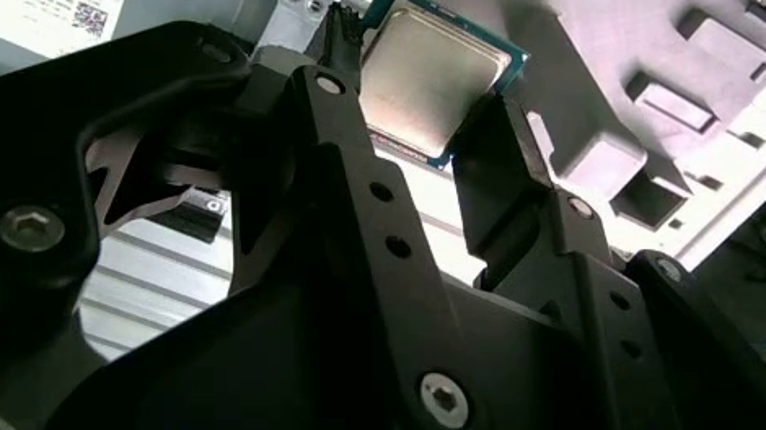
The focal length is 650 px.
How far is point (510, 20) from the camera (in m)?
0.377
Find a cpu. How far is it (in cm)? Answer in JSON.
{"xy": [424, 82], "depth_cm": 15.1}
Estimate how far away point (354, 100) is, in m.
0.113
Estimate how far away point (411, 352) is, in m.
0.068
